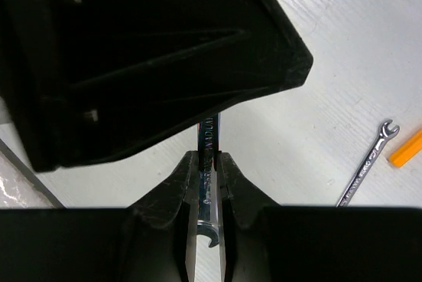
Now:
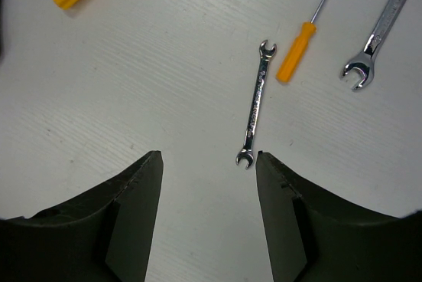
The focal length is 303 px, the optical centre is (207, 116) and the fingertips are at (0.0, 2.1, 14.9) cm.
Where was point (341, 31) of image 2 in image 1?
out of view
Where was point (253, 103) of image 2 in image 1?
[356, 175]
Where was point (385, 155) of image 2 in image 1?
out of view
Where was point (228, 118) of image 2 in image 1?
[326, 181]
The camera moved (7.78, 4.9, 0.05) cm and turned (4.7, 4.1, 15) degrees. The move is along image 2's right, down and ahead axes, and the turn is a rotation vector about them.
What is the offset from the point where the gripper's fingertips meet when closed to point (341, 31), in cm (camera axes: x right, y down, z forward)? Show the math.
Match in image 1: out of view, so can't triangulate
Depth by eye: about 24.1 cm
Right of the camera = (x - centre x) * depth / focal length = (341 - 207) * 24.1 / 303 = 10.7 cm
Down from the camera = (y - centre y) * depth / focal length = (31 - 116) * 24.1 / 303 = -6.8 cm
Offset = (right, down, depth) - fingertips = (10.7, -6.8, 24.1) - (0.0, 2.1, 14.9) = (10.7, -8.9, 9.2) cm
Would the fingertips close on that exact spot? no
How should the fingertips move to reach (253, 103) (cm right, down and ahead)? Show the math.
Match in image 1: (356, 175)
Lens distortion: small
Corrected for the turn = (356, 175) rotated by (-4.7, -4.1, -15) degrees = (345, 161)
Shift in x = 345 - 253 = 92 px
Pixels from centre = 345 - 207 = 138 px
Depth = (focal length * move right - pixels from centre * move ahead) / shift = (303 * 7.78 - 138 * 0.05) / 92 = (2357.34 - 6.9) / 92 = 2350.44 / 92 = 25.5 cm
Right of the camera = (x - centre x) * depth / focal length = (253 - 207) * 25.5 / 303 = 3.9 cm
Down from the camera = (y - centre y) * depth / focal length = (103 - 116) * 25.5 / 303 = -1.1 cm
Offset = (right, down, depth) - fingertips = (3.9, -1.1, 25.5) - (0.0, 2.1, 14.9) = (3.9, -3.2, 10.6) cm
Would the fingertips close on that exact spot? no
